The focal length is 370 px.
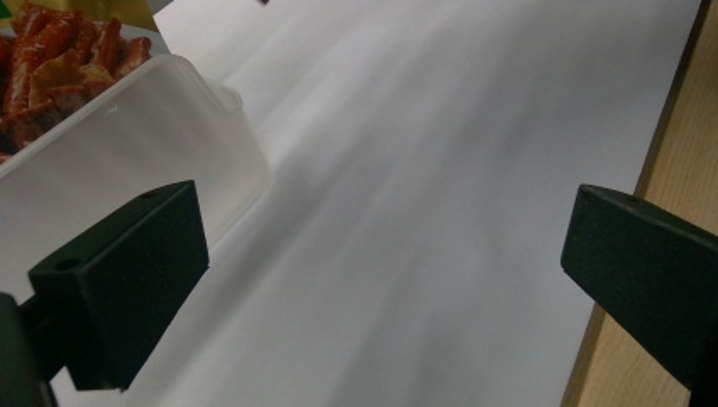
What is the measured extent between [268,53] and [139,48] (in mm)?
127

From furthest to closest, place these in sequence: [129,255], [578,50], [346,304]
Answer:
[578,50]
[346,304]
[129,255]

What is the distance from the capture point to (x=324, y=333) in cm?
15.4

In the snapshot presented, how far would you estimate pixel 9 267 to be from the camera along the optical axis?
0.121 metres

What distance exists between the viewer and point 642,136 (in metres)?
0.169

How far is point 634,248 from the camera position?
0.072 metres

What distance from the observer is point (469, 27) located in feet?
0.835

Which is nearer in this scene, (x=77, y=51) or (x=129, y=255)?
(x=129, y=255)

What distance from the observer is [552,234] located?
153mm

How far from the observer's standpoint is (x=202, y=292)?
182mm

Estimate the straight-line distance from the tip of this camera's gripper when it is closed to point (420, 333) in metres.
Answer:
0.060

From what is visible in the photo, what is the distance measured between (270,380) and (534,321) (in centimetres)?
10.6

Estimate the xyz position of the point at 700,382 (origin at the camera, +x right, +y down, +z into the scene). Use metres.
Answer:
(0.057, 0.030, 0.062)

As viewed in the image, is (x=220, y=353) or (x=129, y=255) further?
(x=220, y=353)

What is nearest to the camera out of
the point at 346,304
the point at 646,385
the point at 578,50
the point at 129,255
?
the point at 129,255

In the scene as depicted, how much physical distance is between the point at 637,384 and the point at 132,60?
0.858 feet

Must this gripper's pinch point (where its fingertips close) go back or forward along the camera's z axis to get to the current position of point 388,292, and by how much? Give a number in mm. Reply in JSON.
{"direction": "forward", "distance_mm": 46}

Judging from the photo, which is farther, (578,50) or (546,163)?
(578,50)

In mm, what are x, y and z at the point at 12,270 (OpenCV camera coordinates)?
(-116, 22, 122)

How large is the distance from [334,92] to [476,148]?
10.9cm

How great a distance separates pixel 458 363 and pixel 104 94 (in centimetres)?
15.7

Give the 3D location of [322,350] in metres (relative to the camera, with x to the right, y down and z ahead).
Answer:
(-0.015, 0.060, 0.150)

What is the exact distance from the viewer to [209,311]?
17.5 centimetres

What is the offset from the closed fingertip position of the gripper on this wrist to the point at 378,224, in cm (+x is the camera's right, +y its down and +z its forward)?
(-0.1, 0.8, 6.7)

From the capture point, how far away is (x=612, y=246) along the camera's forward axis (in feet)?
0.256

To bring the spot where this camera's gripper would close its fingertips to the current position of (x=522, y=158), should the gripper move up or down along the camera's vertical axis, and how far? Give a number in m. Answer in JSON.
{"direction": "up", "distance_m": 0.024}

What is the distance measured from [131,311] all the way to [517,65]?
0.755 feet
